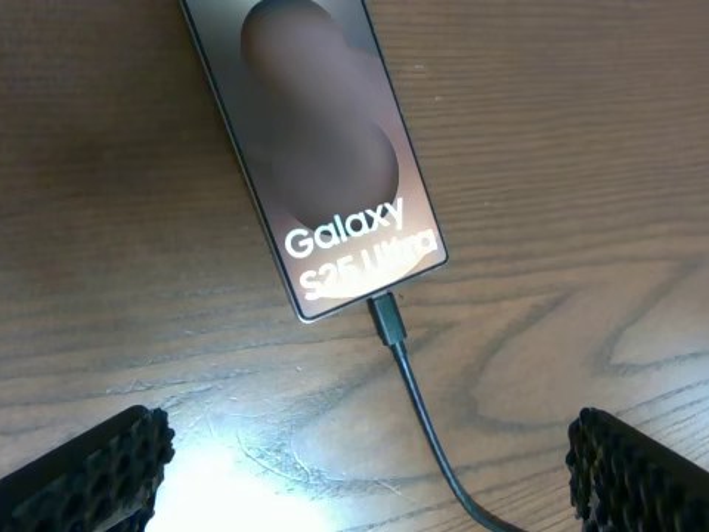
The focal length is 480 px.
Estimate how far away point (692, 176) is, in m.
0.31
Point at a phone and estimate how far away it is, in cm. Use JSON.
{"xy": [288, 50], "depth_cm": 20.2}
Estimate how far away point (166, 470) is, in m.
0.19
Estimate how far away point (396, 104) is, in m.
0.22
